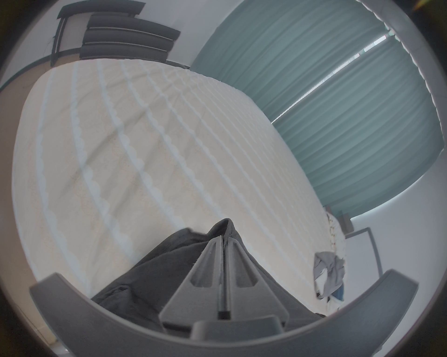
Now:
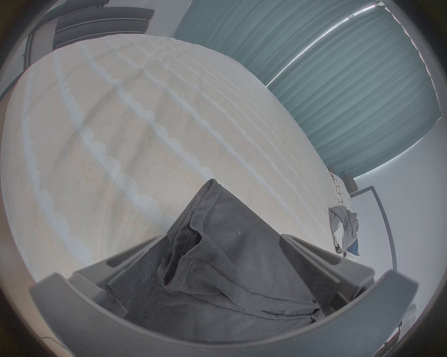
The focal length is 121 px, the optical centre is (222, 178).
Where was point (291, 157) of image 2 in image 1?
[278, 203]
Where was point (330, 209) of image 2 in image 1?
[317, 254]
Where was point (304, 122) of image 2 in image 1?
[306, 159]
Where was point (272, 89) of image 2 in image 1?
[277, 126]
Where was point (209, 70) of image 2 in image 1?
[212, 110]
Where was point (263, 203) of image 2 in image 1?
hidden
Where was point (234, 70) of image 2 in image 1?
[240, 108]
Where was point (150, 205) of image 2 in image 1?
[127, 242]
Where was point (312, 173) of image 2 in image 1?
[302, 216]
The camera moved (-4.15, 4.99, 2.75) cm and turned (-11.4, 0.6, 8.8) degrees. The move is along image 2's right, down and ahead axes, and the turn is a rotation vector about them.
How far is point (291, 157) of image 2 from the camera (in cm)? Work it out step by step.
In image 1: (278, 203)
Lens distortion: too large to triangulate
Depth by eye ≈ 39.2 cm
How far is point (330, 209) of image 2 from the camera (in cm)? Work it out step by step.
In image 1: (317, 254)
Lens distortion: too large to triangulate
Depth by eye ≈ 48.7 cm
